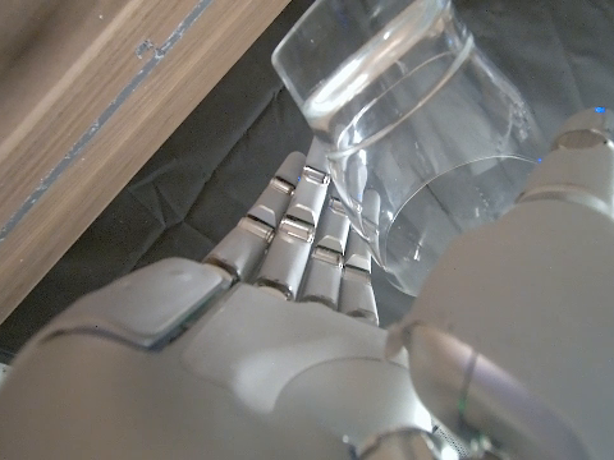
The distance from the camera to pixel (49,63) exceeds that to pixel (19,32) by 2.6 cm.
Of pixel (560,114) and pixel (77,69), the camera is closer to pixel (77,69).
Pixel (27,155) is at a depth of 21.4 cm.
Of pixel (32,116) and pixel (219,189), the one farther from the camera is pixel (219,189).
